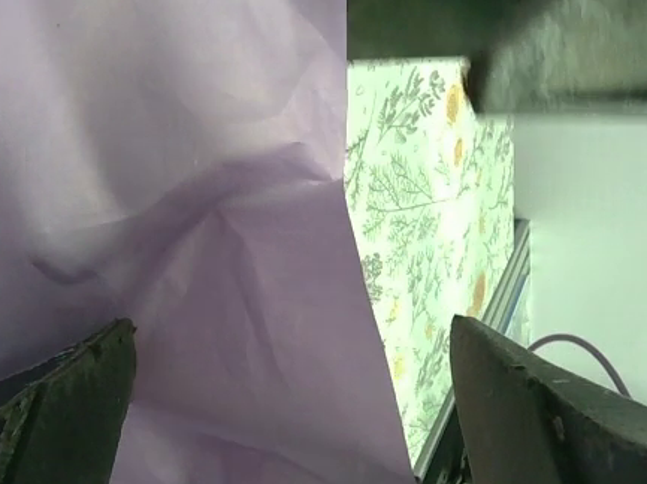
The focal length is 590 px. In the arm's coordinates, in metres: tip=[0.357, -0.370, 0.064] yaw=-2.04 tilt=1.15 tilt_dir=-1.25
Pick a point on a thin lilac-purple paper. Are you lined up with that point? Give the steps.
Thin lilac-purple paper: pixel (76, 100)
Where the gripper would land, going straight down: (174, 315)
Error right in the image ≈ -0.024 m
Error up in the image ≈ 0.059 m
Image right, in the arm's axes = (cos(yaw), sin(yaw)) = (cos(-2.04), sin(-2.04)) = (-0.452, -0.892)
Image up, in the arm's axes = (-sin(yaw), cos(yaw)) = (0.892, -0.452)
Move = error right × image right + error up × image up = -0.024 × (-0.452, -0.892) + 0.059 × (0.892, -0.452) = (0.063, -0.005) m
Goal = tip + move = (0.357, -0.370) + (0.063, -0.005) = (0.420, -0.375) m
Length of the move = √(0.063² + (-0.005)²) = 0.063 m
Lined up (within 0.02 m)? 0.063 ≥ 0.02, so no
